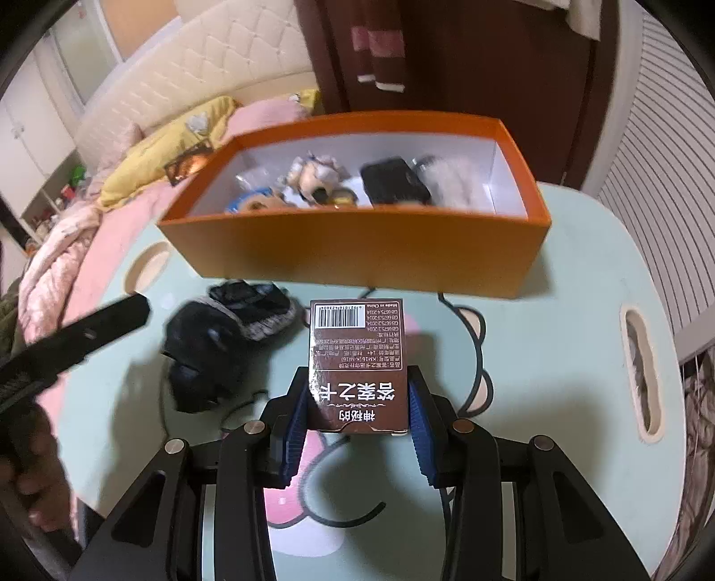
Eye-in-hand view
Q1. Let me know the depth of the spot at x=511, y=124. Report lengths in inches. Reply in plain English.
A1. The spot at x=511, y=124 sits 21.0 inches from the camera.

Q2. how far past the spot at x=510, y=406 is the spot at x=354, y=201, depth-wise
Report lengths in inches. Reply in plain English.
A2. Compared with the spot at x=510, y=406, the spot at x=354, y=201 is farther from the lens by 3.7 inches.

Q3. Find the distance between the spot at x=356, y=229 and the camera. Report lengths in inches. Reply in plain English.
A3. The camera is separated from the spot at x=356, y=229 by 5.0 inches.

